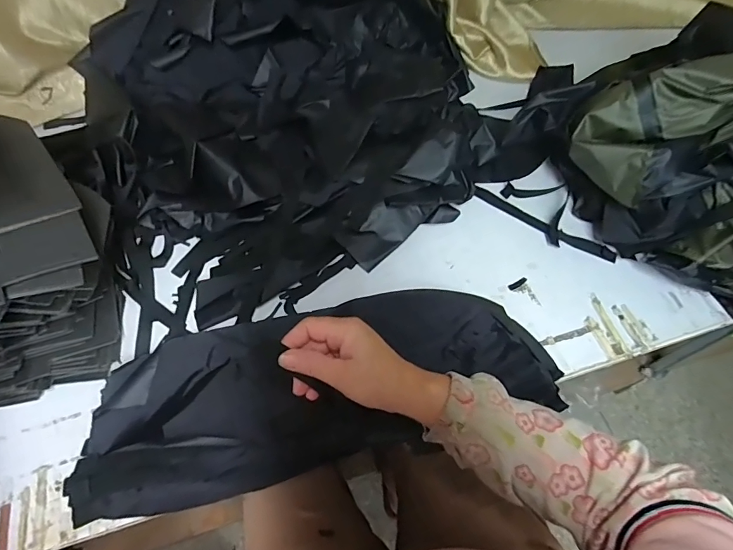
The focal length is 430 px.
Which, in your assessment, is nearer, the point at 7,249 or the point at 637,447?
the point at 637,447

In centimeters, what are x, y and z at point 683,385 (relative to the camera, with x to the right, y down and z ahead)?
(98.9, 34.5, 134.8)

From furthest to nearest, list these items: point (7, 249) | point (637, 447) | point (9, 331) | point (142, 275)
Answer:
point (142, 275), point (9, 331), point (7, 249), point (637, 447)

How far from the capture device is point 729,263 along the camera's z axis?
62.4 centimetres

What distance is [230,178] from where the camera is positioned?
634mm

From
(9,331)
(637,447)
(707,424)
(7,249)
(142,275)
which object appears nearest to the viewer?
(637,447)

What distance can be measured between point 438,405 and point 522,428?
0.071 meters

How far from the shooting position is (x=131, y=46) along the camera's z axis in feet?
2.326

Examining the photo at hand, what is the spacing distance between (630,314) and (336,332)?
484 mm

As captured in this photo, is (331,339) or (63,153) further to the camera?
(63,153)

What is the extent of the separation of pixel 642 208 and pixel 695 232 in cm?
8.0

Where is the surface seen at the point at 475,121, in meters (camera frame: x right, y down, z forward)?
(0.190, -0.268, 0.755)

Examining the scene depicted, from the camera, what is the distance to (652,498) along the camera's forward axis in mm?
315

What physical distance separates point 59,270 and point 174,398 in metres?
0.234

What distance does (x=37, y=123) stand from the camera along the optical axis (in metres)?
0.781

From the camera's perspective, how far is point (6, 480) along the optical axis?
0.514m

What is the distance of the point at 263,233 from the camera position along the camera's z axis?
0.670 m

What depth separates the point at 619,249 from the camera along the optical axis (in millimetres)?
678

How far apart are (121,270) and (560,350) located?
649 mm

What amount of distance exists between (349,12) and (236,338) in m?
0.618

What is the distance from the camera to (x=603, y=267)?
26.48 inches

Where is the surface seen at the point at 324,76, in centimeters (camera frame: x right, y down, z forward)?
(-7.3, -34.0, 73.9)

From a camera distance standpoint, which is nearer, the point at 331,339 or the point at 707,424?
the point at 331,339
